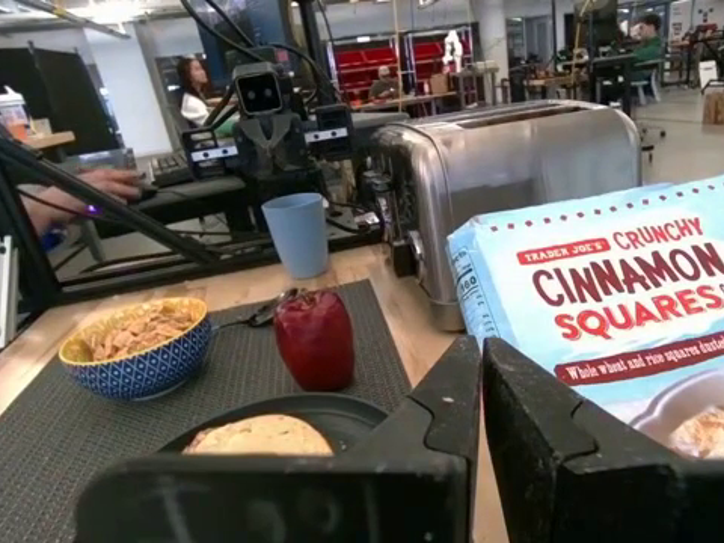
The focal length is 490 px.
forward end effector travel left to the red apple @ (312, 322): 10 inches
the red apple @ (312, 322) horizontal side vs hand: left
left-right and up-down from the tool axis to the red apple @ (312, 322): 4 inches left; 4 inches down
